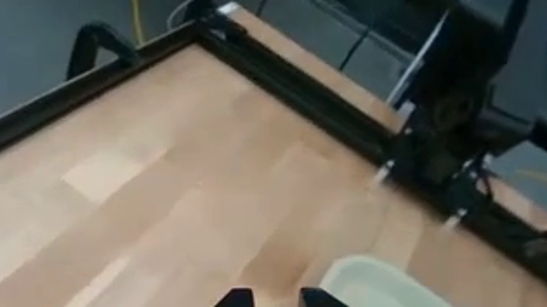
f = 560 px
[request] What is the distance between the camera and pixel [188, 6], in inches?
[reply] It's 108.2 inches away.
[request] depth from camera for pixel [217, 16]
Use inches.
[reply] Estimated at 33.2 inches.
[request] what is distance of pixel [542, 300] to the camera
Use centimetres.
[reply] About 71.5 centimetres from the camera.
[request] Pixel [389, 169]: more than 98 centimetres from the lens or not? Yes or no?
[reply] No
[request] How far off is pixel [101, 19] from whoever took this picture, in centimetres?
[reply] It's roughly 241.1 centimetres from the lens.
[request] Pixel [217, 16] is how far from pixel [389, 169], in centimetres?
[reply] Looks like 33.3 centimetres.
